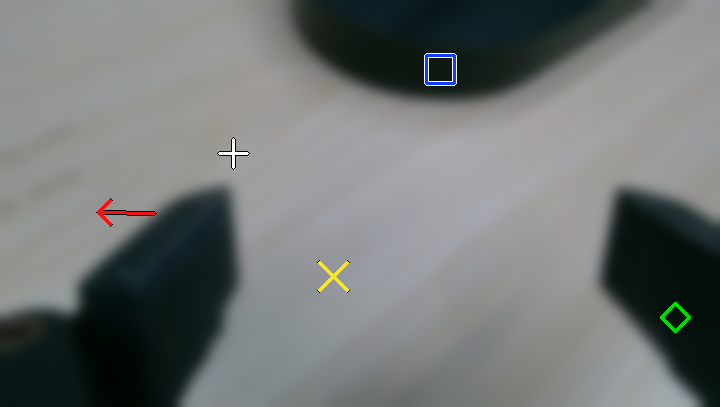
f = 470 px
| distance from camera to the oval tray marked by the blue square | 8.0 inches |
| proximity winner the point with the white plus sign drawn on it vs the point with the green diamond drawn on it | The point with the green diamond drawn on it |
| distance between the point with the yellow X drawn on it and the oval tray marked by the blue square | 4.1 inches |
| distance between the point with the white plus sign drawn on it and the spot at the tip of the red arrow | 2.2 inches |
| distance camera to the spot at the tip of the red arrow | 7.1 inches |
